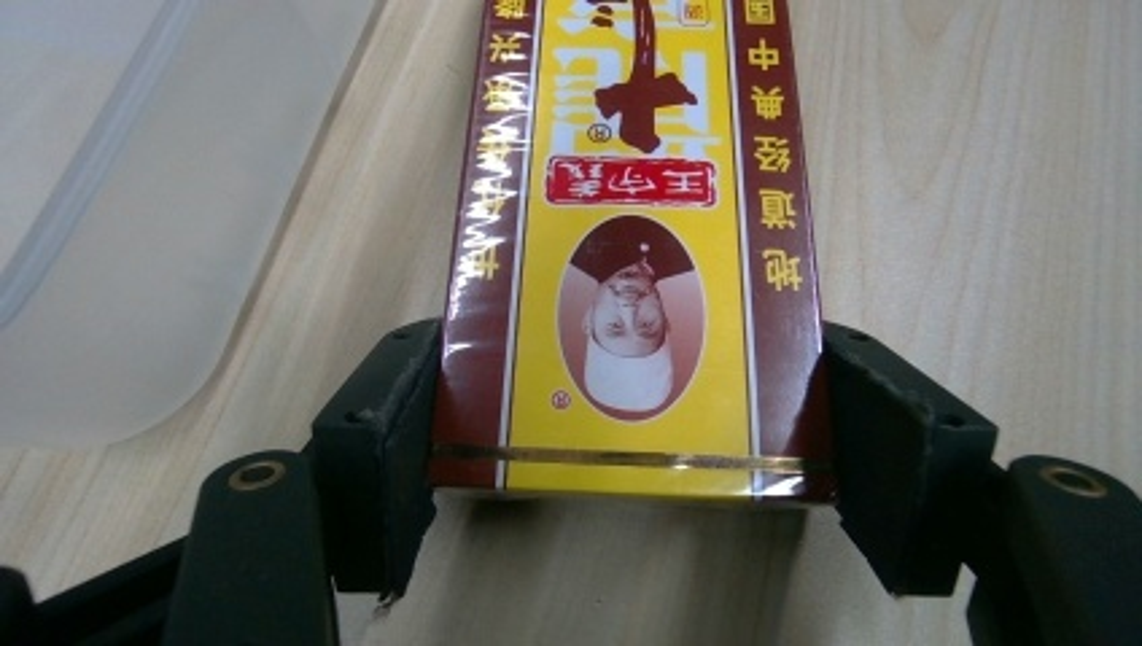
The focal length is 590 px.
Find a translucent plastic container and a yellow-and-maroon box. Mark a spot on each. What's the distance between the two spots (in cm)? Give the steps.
Translucent plastic container: at (168, 92), depth ≈ 8.0 cm
Yellow-and-maroon box: at (631, 375), depth ≈ 7.7 cm
Gap in the image plane ≈ 7.4 cm
Depth gap = 8.0 − 7.7 = 0.3 cm
Total distance = √(gap in the image plane² + depth gap²) = √(7.4² + 0.3²) = 7.4 cm
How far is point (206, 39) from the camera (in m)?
0.084
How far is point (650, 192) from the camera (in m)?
0.085
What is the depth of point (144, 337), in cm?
8.9
